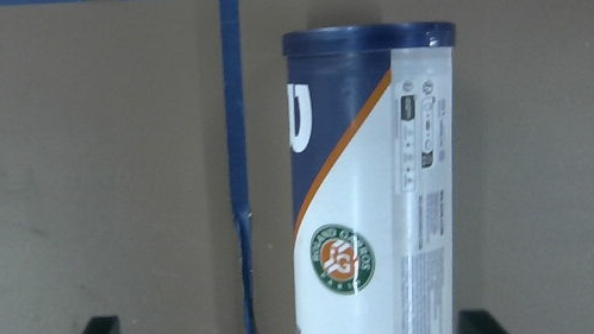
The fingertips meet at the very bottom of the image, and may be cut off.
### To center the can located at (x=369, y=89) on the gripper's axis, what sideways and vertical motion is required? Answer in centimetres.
3.8 centimetres right / 6.6 centimetres up

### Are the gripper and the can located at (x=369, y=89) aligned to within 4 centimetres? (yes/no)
no

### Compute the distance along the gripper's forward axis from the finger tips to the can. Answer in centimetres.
7.1 centimetres

